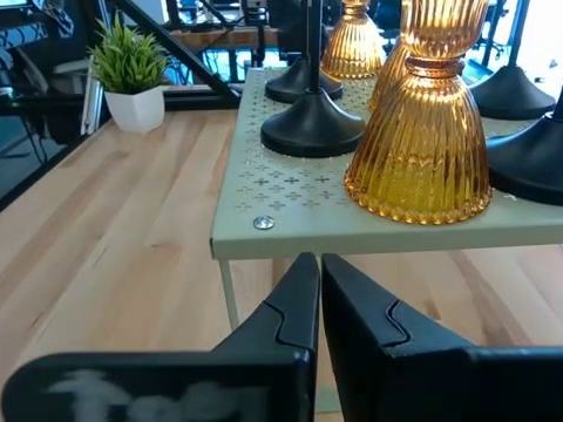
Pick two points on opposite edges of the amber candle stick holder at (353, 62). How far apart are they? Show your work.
Actual span ≈ 5.0 cm
Edges: (330, 39), (380, 39)
Span in the image = 380 − 330 = 50 px
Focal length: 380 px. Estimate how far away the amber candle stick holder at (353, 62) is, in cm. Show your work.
Depth = focal length × actual span / span in the image = 380 × 5.0 / 50 = 38.0 cm
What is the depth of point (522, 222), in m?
0.16
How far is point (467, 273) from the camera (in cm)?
33.3
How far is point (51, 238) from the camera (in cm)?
39.3
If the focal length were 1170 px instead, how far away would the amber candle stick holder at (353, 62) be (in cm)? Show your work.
Depth = focal length × actual span / span in the image = 1170 × 5.0 / 50 = 117.0 cm
